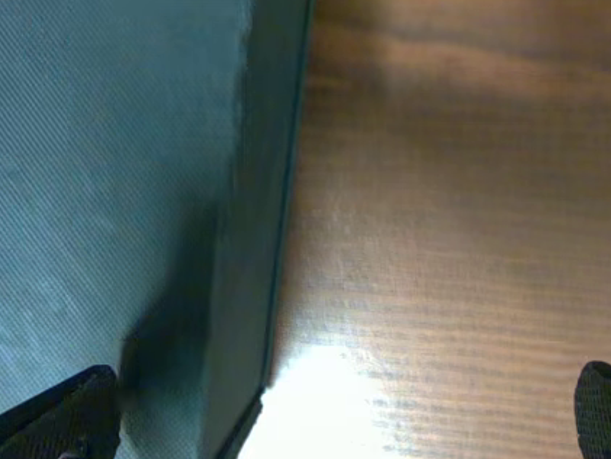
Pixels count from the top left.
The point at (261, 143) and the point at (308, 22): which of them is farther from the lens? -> the point at (308, 22)
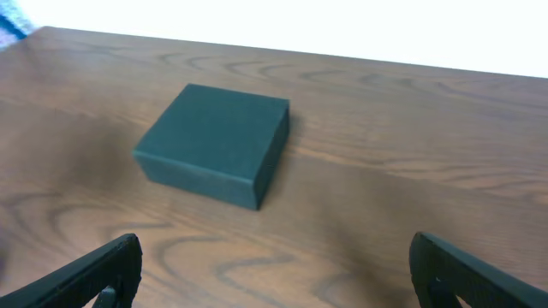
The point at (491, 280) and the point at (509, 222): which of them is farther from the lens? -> the point at (509, 222)
